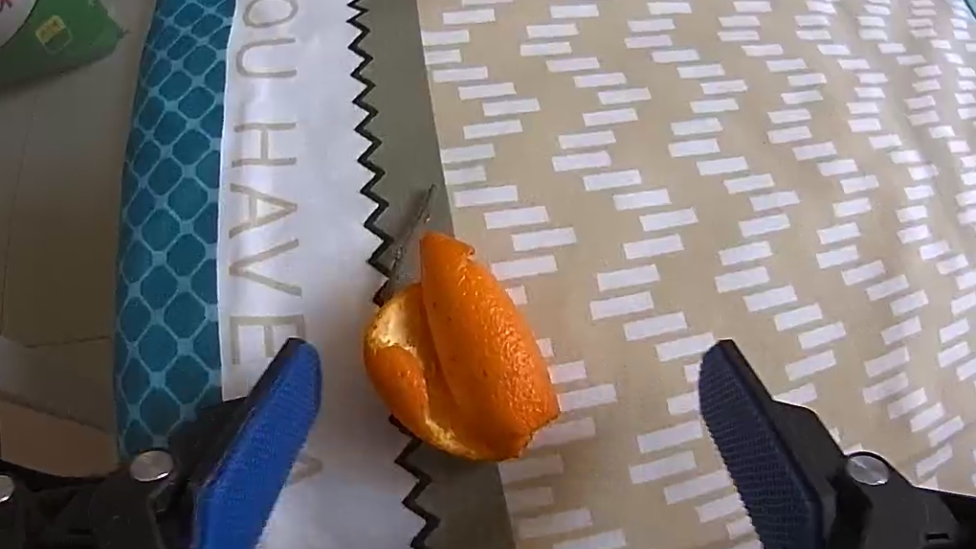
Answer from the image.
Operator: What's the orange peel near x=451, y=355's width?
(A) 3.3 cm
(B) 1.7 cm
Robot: A
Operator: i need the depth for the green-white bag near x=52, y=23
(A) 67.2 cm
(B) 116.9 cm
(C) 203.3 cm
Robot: A
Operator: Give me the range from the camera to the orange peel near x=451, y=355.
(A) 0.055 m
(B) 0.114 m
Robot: B
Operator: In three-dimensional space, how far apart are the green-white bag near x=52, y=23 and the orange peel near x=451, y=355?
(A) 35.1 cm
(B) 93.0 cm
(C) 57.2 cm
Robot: B
